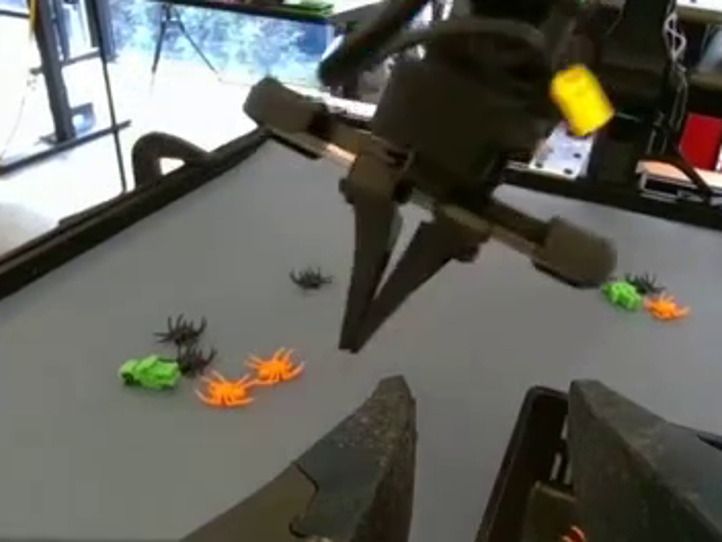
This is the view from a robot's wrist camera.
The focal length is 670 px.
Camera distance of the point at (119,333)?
approx. 44.0 cm
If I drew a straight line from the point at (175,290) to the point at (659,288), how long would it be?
approx. 37.3 cm
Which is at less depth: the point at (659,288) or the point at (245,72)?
the point at (659,288)
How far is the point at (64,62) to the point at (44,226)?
approx. 89.7 cm
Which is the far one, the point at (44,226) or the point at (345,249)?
the point at (44,226)
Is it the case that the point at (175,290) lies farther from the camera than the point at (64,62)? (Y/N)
N
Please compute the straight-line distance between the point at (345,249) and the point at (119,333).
approx. 19.0 cm
